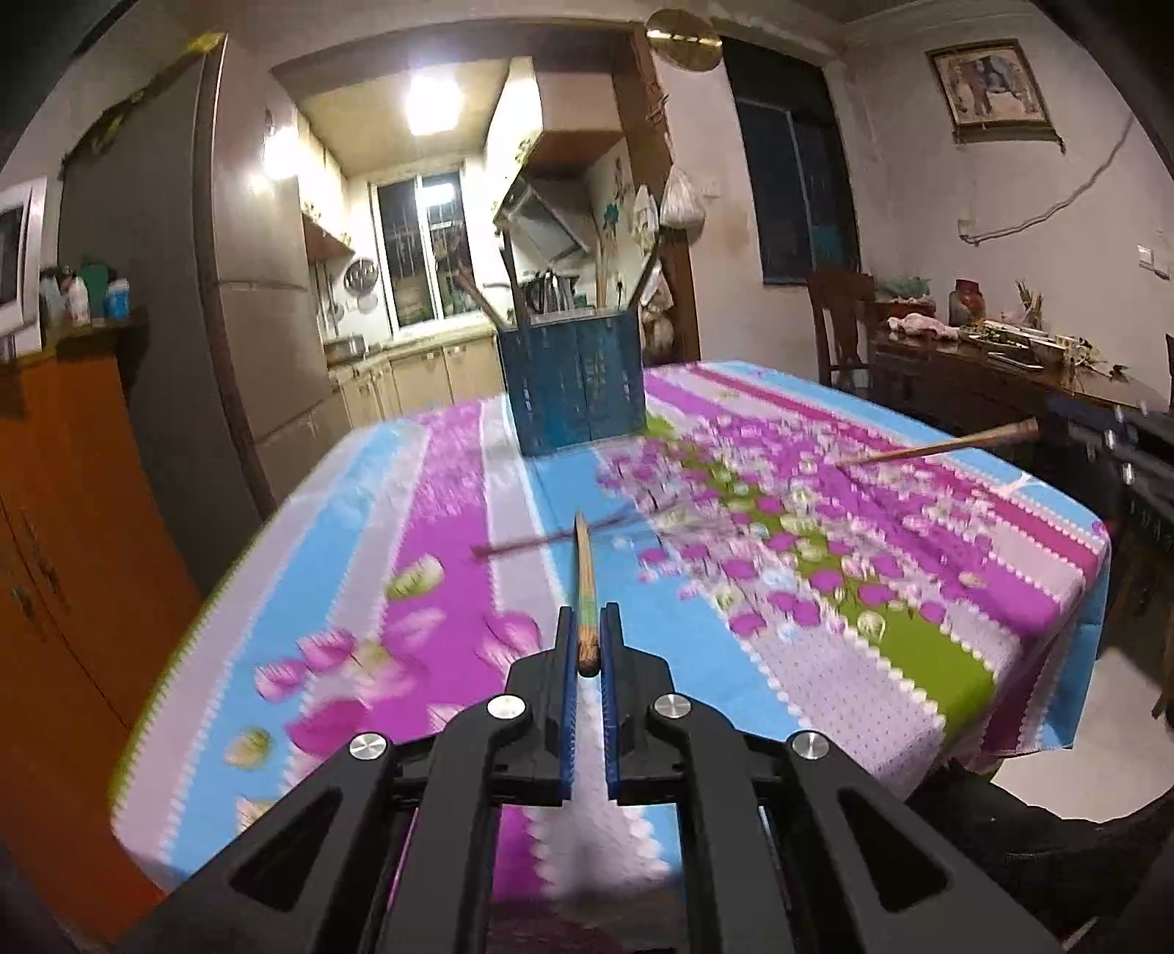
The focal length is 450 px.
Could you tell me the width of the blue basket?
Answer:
I'd say 15 centimeters.
